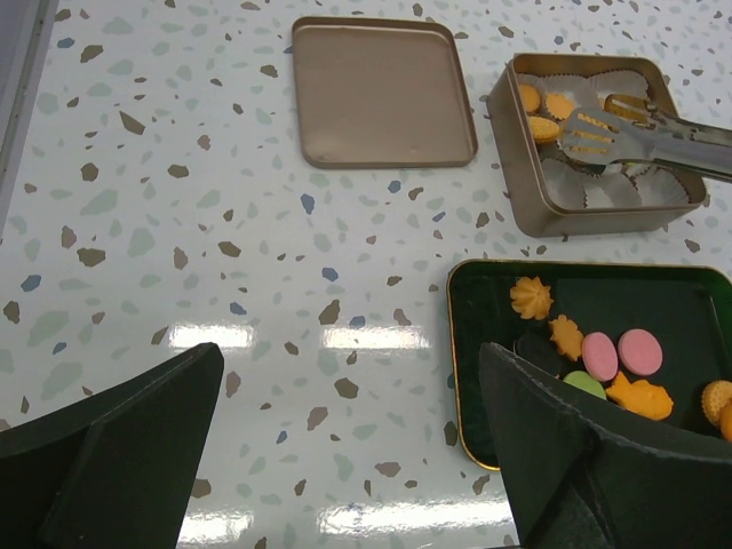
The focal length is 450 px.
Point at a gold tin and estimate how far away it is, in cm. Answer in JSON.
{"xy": [540, 217], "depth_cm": 42.7}
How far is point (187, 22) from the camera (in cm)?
46.4
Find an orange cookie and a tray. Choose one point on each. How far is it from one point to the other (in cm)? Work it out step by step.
Orange cookie: at (567, 336), depth: about 40.6 cm
Tray: at (380, 85), depth: about 48.3 cm
Difference across the image: about 31.4 cm
Depth difference = 48.3 - 40.6 = 7.7 cm
Total distance = sqrt(difference across the image^2 + depth difference^2) = sqrt(31.4^2 + 7.7^2) = 32.3 cm
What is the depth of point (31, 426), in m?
0.082
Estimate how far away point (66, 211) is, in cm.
38.3
